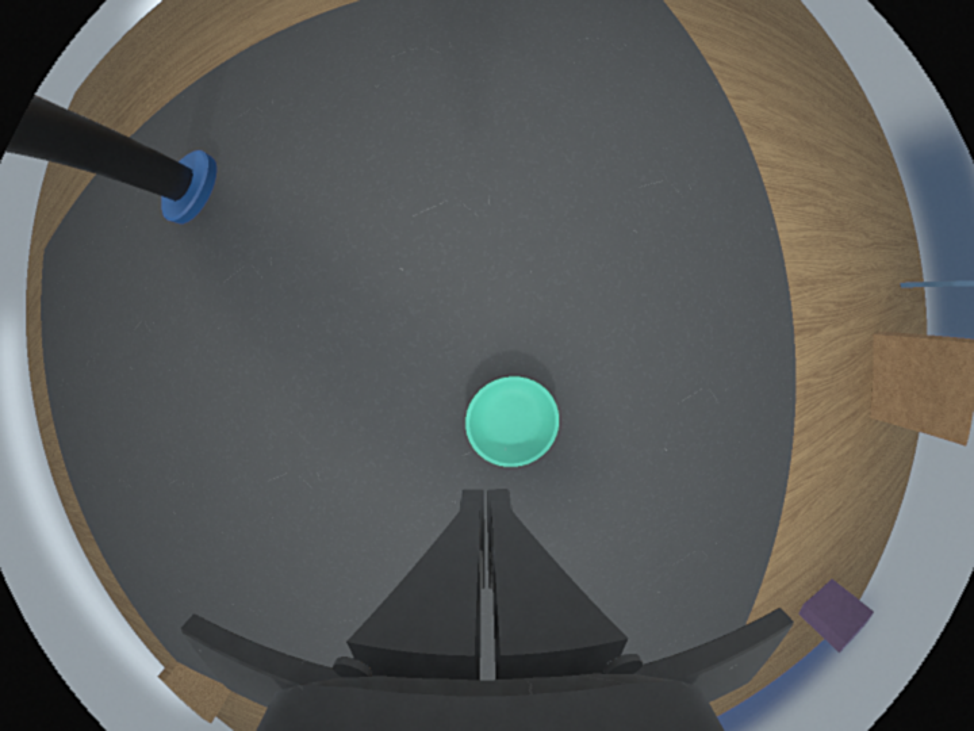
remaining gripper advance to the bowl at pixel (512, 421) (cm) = 16.3
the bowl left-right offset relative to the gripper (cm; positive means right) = 2.3
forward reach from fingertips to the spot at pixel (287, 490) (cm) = 16.1
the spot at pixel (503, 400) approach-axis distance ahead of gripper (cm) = 16.3
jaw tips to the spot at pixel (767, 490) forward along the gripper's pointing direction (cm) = 17.3
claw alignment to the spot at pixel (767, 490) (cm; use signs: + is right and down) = (37.4, 13.6)
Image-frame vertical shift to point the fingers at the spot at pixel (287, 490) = down
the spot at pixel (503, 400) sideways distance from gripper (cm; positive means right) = 1.6
